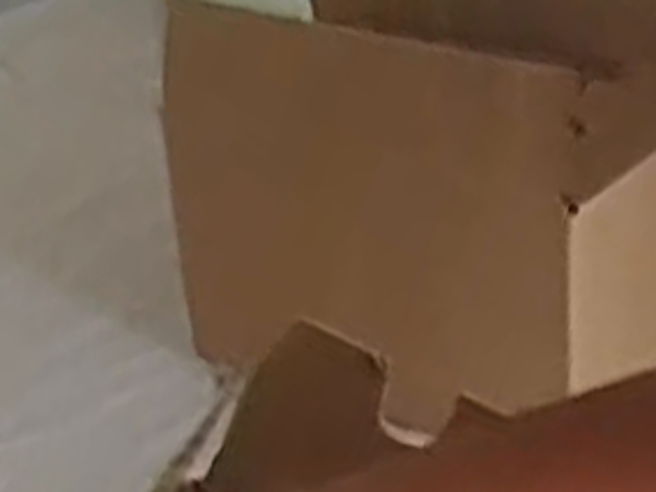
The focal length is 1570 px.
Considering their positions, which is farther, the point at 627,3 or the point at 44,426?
the point at 44,426

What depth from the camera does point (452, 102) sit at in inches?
21.20

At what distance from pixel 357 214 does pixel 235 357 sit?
0.353 feet

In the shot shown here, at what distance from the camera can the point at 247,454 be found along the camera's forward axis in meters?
0.388

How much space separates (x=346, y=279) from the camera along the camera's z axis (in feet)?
1.963

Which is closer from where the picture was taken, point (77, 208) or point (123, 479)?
point (123, 479)

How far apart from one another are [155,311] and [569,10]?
0.248 m

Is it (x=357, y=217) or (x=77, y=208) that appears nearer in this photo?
(x=357, y=217)

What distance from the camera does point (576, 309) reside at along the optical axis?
549 millimetres

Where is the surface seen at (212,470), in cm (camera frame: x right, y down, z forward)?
(-2.8, 5.5, 39.2)

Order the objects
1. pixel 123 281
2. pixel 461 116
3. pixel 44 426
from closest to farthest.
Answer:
pixel 461 116 → pixel 44 426 → pixel 123 281

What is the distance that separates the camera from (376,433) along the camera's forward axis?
373 millimetres

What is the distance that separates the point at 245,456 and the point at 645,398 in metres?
0.152

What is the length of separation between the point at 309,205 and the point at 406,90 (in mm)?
68

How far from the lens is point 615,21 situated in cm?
56.9

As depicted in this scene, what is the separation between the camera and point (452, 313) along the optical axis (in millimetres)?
577

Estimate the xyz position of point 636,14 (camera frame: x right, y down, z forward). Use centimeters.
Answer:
(11.3, -8.4, 56.4)

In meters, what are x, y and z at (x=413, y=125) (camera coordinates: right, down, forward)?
(0.030, -0.043, 0.552)

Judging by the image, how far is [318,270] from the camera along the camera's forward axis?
0.604 metres

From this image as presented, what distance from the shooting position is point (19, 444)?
2.024ft

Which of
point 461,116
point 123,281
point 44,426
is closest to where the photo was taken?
point 461,116

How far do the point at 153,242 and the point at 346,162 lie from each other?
0.640ft

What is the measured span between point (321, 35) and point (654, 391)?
1.056ft
